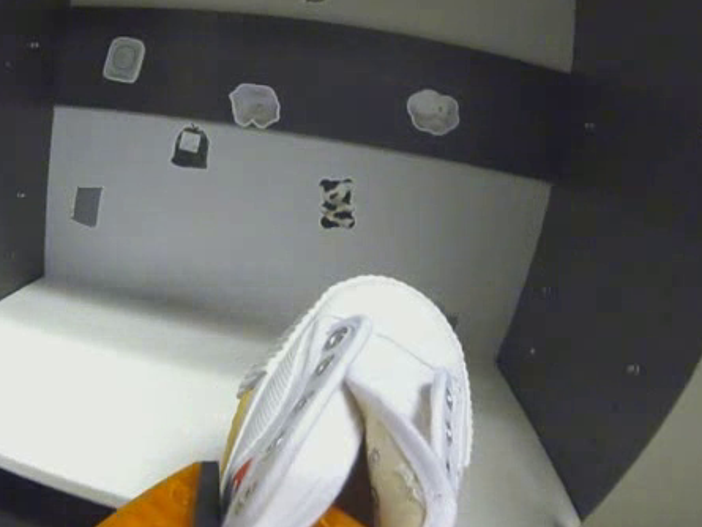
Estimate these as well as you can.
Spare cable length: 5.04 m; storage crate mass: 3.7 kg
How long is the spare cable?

5.04 m

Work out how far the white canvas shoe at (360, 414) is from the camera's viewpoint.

13.2 cm

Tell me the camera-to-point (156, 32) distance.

38.9 cm

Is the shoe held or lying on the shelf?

Held in the gripper

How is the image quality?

The image is somewhat soft and grainy, with muted colours.

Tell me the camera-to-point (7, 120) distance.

33.4 cm

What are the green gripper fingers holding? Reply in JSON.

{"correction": "the gripper fingers are orange, not green", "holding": "a white shoe"}

